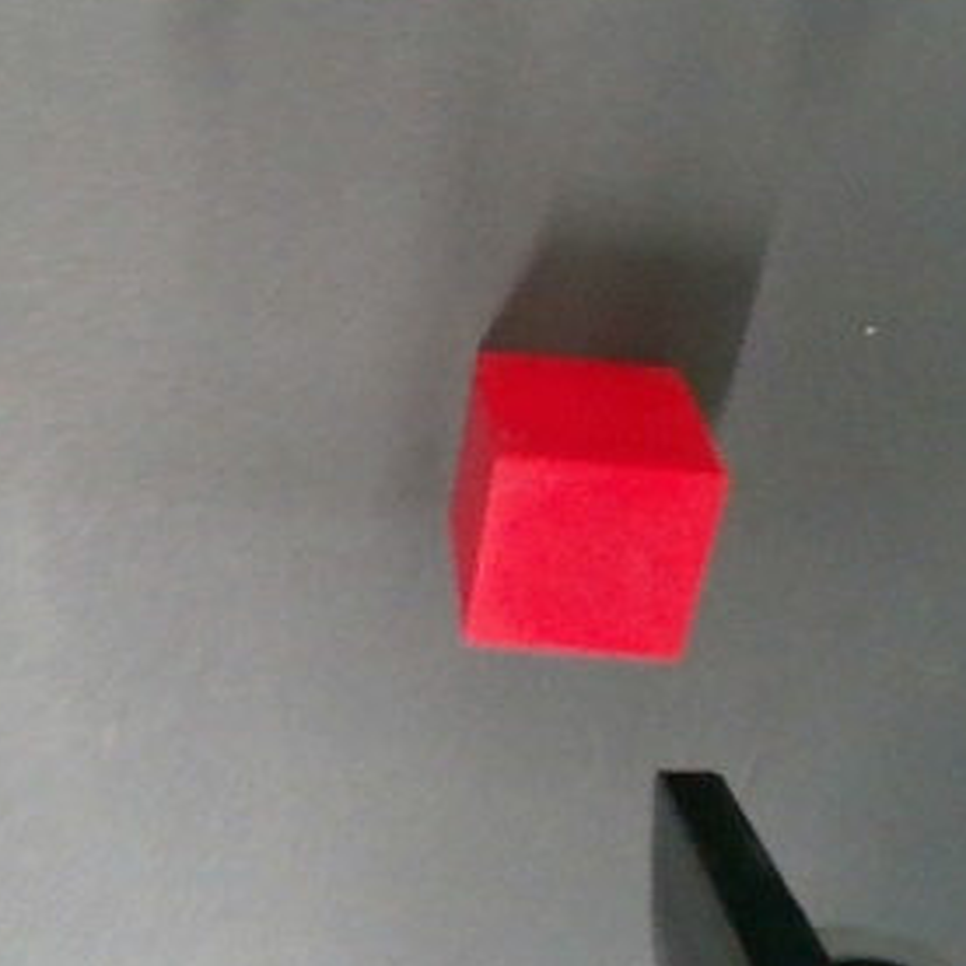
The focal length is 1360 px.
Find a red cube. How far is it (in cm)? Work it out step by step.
Pixel: (593, 481)
Edge pixels: (574, 654), (601, 361)
Size in the image = √((601 - 574)² + (654 - 361)²) = 294 px
True size ≈ 4.7 cm
Distance from the camera = focal length · true size / size in the image = 1360 · 4.7 / 294 = 21.7 cm
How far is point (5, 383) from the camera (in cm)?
23.2
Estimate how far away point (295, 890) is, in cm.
28.7
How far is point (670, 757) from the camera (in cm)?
26.9
